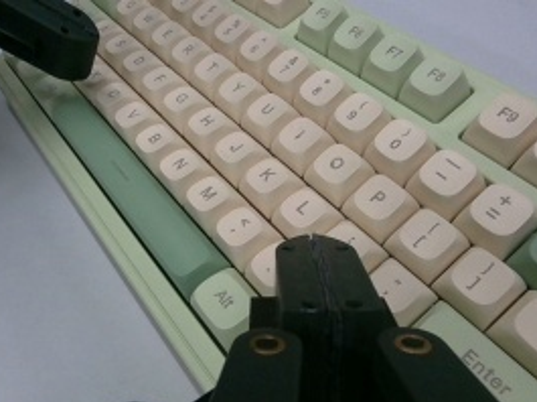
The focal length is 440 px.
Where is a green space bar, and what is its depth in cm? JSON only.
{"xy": [183, 248], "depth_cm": 14.3}
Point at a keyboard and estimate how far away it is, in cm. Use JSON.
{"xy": [266, 122], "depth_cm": 16.1}
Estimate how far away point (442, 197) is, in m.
0.130
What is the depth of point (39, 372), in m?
0.160
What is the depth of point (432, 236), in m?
0.126
